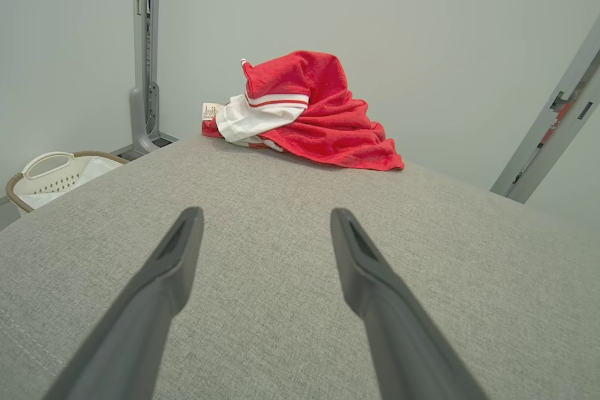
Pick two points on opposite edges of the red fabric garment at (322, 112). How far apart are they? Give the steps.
True size ≈ 14.0 cm
Edges: (318, 161), (329, 54)
Size in the image = √((329 − 318)² + (161 − 54)²) = 108 px
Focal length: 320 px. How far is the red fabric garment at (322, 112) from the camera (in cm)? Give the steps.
Distance from the camera = focal length × true size / size in the image = 320 × 14.0 / 108 = 41.5 cm
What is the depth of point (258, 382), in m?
0.192
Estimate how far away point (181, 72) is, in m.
0.927
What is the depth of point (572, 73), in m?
0.567
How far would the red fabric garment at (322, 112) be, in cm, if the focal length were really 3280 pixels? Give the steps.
Distance from the camera = focal length × true size / size in the image = 3280 × 14.0 / 108 = 425.2 cm
